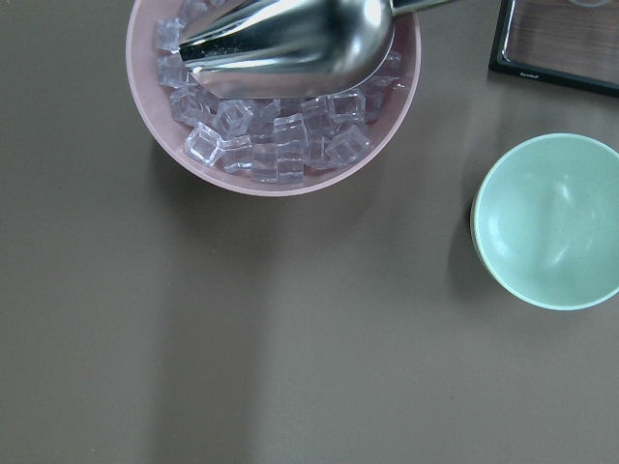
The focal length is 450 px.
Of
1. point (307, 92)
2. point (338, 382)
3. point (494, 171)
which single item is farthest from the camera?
point (338, 382)

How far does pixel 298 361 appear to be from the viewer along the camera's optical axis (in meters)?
0.389

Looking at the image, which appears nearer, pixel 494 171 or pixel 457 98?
pixel 494 171

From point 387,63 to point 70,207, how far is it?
0.294 m

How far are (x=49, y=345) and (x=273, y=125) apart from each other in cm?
27.3

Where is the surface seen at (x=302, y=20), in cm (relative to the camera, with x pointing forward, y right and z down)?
(28.6, -0.5, -13.4)

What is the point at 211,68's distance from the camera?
1.008ft

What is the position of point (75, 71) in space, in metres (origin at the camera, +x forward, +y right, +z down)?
(0.397, -0.209, -0.142)

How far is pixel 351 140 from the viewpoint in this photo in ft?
1.084

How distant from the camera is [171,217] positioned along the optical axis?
0.393 metres

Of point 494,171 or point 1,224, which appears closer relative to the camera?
point 494,171

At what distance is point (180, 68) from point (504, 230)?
0.969 ft

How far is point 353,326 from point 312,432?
0.098m

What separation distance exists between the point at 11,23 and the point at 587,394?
23.91 inches

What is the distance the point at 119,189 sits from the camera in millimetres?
394

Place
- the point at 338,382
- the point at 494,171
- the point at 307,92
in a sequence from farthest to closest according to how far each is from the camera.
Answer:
the point at 338,382 > the point at 494,171 > the point at 307,92

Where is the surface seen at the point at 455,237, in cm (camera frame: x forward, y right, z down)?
(39.3, 12.7, 0.6)

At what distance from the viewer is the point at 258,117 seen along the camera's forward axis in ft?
1.102

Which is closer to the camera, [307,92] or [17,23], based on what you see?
[307,92]

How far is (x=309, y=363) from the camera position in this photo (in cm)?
38.9

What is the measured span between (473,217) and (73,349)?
35.3 centimetres

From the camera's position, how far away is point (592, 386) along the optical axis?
388 millimetres

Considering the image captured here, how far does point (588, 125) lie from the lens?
0.397 meters
